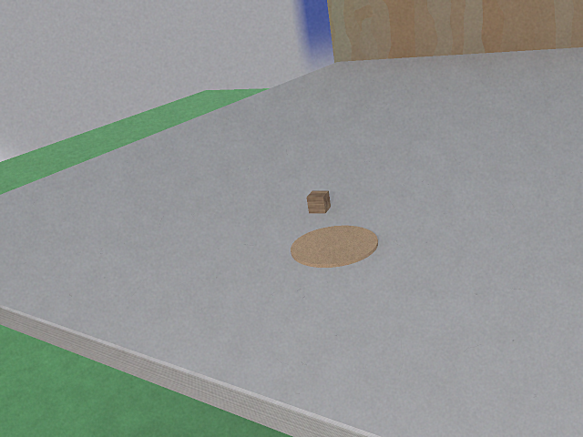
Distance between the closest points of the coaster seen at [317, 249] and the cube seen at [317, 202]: 2.0 in
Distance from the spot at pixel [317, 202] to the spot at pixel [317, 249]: 4.5 in
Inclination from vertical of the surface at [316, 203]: 0 degrees
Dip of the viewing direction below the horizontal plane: 22 degrees
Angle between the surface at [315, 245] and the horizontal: 0 degrees
